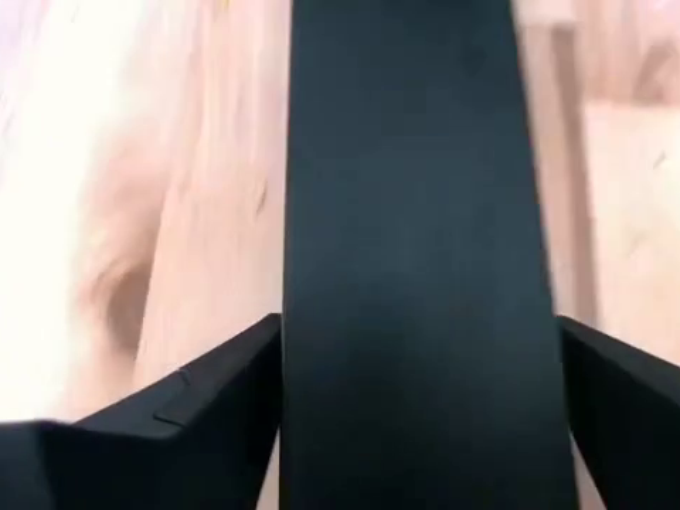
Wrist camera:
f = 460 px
distance camera the surface at (x=526, y=242)
Round it.
-> 4 in
From this vantage point, how far off is the surface at (x=520, y=387)?
A: 2 in
B: 3 in
-> B
In three-dimensional space, how far apart are the surface at (x=299, y=193) and the surface at (x=377, y=275)? Round it.
-> 1 in
depth of the surface at (x=322, y=377)
A: 2 in
B: 8 in
C: 3 in
D: 5 in
-> C
Can you tell how much farther the camera is from the surface at (x=377, y=275) than from the surface at (x=72, y=489)? Round it.
-> 2 in
